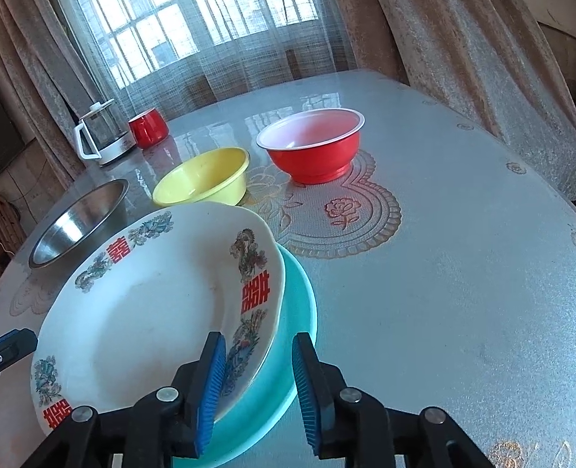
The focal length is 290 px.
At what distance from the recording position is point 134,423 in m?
0.06

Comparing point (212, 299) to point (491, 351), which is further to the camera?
point (212, 299)

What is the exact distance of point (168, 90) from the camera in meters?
0.99

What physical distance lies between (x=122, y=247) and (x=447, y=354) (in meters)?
0.25

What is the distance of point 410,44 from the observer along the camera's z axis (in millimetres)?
683

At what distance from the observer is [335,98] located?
53.6 cm

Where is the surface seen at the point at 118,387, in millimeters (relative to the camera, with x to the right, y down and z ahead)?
(-106, 96, 138)

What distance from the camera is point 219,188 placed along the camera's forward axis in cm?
25.7

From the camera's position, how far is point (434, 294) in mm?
167

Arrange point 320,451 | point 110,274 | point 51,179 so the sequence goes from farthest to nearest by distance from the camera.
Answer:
point 51,179 > point 110,274 > point 320,451

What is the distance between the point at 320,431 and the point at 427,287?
0.14 meters

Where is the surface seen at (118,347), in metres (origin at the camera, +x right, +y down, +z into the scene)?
(-0.118, 0.078, 0.164)

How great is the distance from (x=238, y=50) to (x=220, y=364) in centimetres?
110.0

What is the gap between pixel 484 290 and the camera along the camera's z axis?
156 millimetres

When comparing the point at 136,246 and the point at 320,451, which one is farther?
the point at 136,246

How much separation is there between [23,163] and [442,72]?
2.04 m

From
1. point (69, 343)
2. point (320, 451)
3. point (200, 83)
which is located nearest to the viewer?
point (320, 451)

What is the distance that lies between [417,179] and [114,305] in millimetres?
299

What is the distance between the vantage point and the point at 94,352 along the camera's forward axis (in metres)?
0.16

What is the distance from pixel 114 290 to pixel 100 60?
1.24 metres

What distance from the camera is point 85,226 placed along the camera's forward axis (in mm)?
353

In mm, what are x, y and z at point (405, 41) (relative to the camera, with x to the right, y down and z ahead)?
(381, -612, 697)

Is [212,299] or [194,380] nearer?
[194,380]
